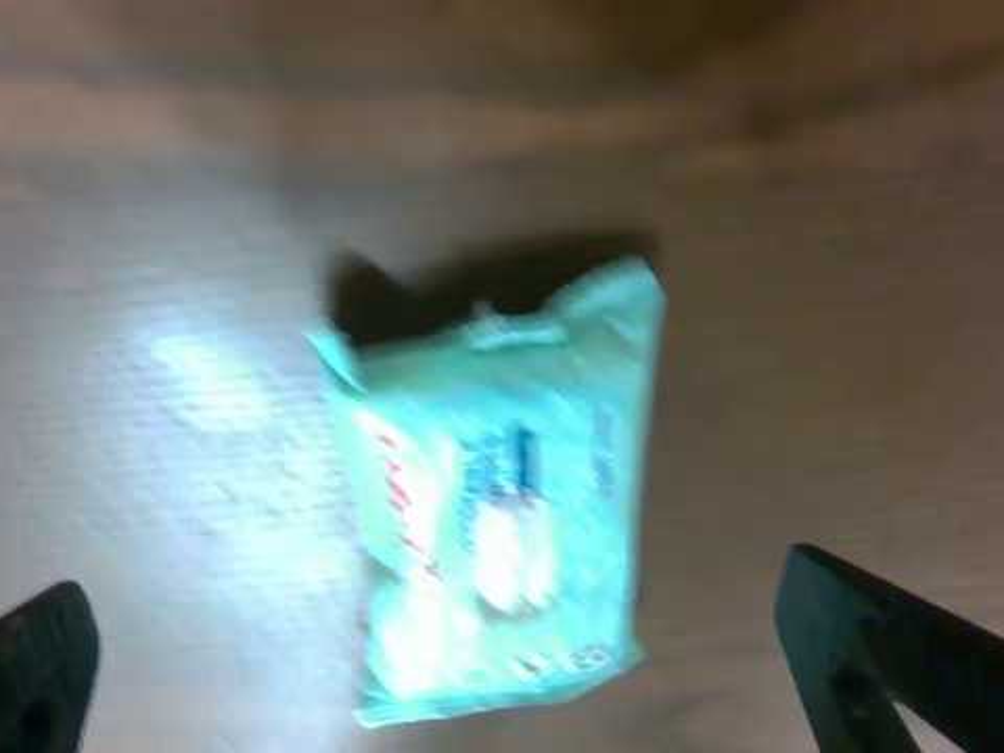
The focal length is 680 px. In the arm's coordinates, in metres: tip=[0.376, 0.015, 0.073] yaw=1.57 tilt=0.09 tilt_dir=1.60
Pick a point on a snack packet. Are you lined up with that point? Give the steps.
Snack packet: pixel (490, 415)
Going straight down, the gripper lands at: (388, 429)
Error right in the image ≈ 0.022 m
Error up in the image ≈ 0.002 m
Image right, in the arm's axes = (cos(yaw), sin(yaw)) = (cos(1.57), sin(1.57)) = (0.001, 1.000)
Image up, in the arm's axes = (-sin(yaw), cos(yaw)) = (-1.000, 0.001)
Move = error right × image right + error up × image up = 0.022 × (0.001, 1.000) + 0.002 × (-1.000, 0.001) = (-0.002, 0.022) m
Target = tip + move = (0.376, 0.015) + (-0.002, 0.022) = (0.374, 0.037) m
Distance to move = √((-0.002)² + 0.022²) = 0.022 m
Lined up (within 0.02 m)? 0.022 ≥ 0.02, so no
